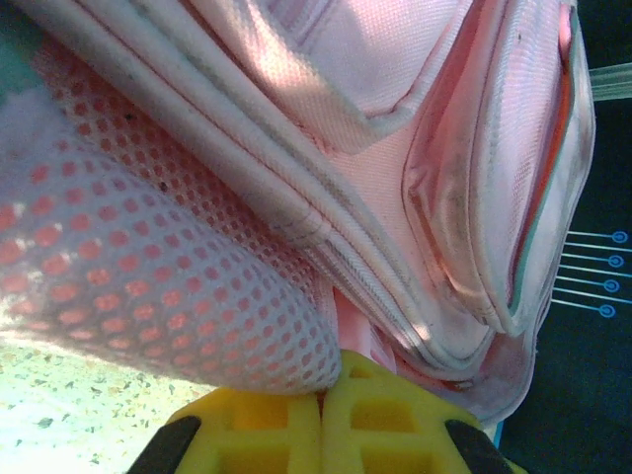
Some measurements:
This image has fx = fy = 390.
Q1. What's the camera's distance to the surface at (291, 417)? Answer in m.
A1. 0.064 m.

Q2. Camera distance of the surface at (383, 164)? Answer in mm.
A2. Close to 102 mm.

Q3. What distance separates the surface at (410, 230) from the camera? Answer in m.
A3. The depth is 0.115 m.

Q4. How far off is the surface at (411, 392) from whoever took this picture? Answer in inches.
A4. The camera is 2.8 in from the surface at (411, 392).

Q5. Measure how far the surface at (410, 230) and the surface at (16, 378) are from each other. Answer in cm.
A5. About 12.6 cm, straight-line.

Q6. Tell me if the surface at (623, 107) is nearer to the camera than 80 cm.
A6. yes

